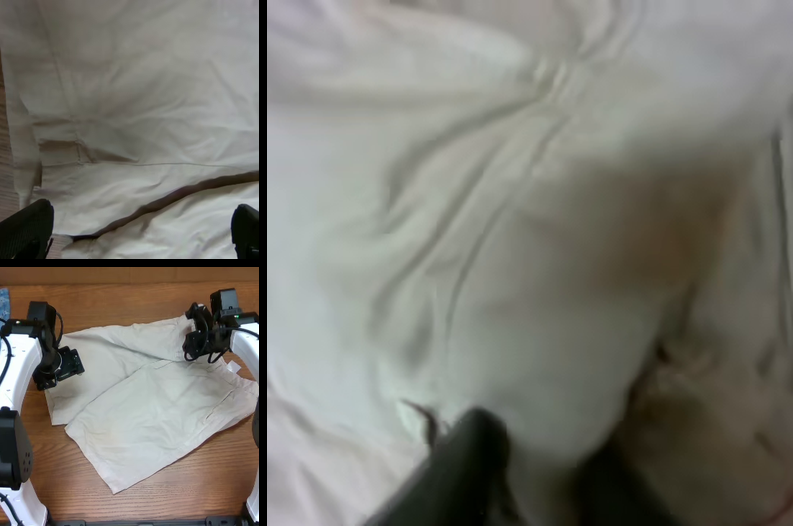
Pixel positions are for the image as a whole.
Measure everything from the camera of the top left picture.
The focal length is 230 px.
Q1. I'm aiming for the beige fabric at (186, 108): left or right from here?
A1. Right.

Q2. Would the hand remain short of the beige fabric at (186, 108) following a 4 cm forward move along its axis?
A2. yes

